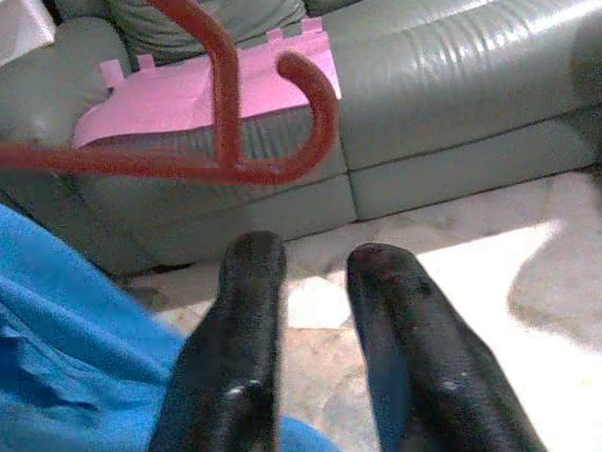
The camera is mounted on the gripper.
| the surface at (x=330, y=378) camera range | 825 millimeters |
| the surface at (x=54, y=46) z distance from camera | 1012 millimeters |
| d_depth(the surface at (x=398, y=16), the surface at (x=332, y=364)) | 141 millimeters |
